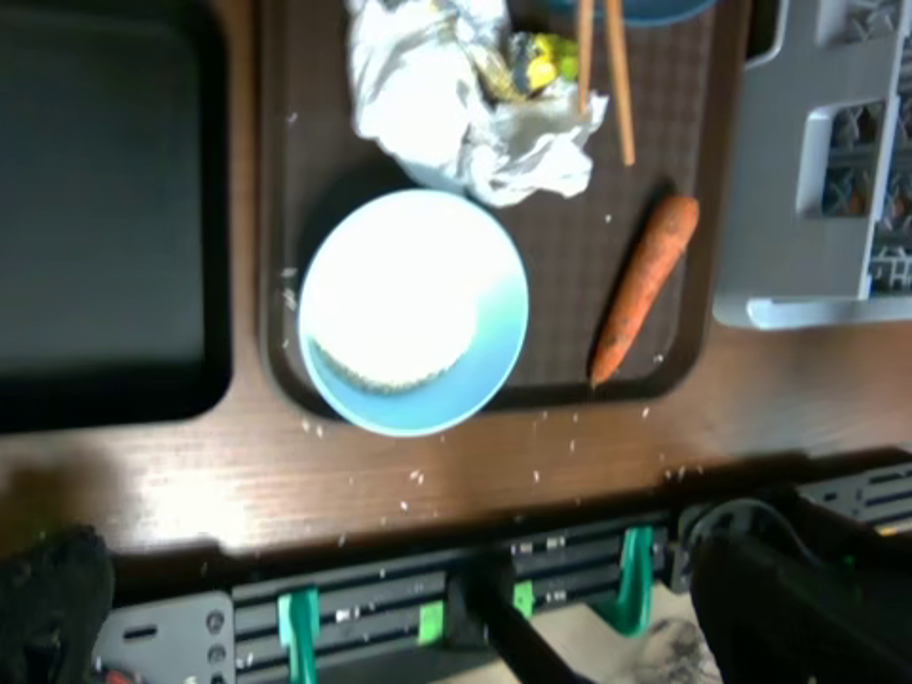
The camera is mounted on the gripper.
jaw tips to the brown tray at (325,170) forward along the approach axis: 0.25m
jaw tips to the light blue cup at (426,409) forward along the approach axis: 0.21m
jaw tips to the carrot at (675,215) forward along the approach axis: 0.30m
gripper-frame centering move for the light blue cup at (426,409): right by 0.01m, then down by 0.11m
